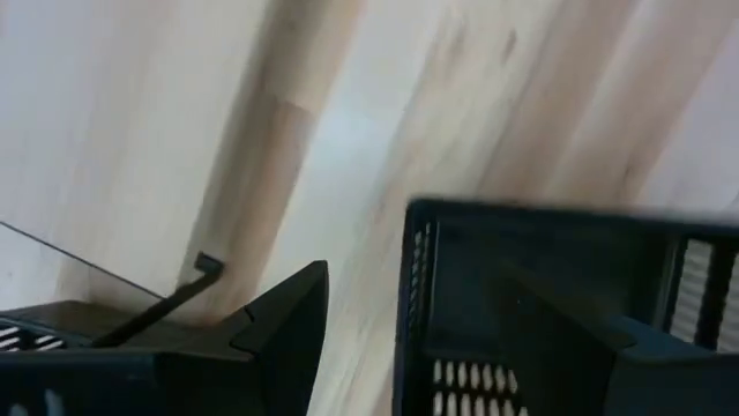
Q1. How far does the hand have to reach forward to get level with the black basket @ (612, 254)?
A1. Around 0.088 meters forward.

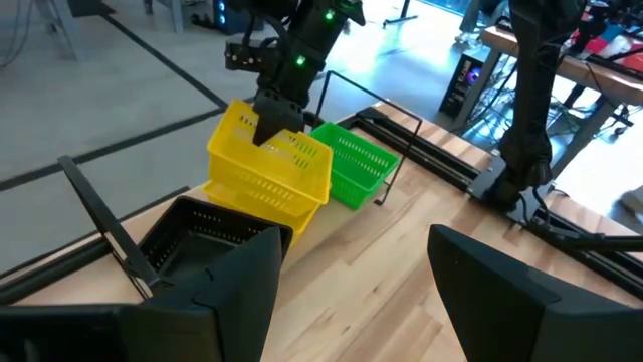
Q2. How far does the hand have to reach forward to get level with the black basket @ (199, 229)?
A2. Around 0.293 meters forward.

